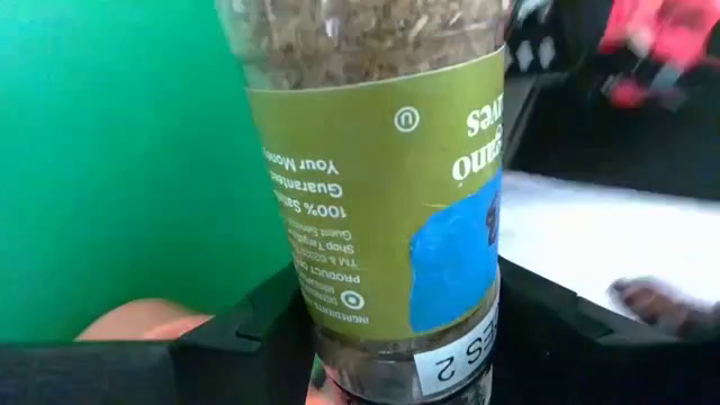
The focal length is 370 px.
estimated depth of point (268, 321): 2.5 inches.
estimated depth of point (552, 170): 89.9 inches.
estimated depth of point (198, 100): 9.7 inches.
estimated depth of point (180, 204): 9.8 inches.
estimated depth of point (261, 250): 11.8 inches.
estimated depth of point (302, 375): 3.1 inches.
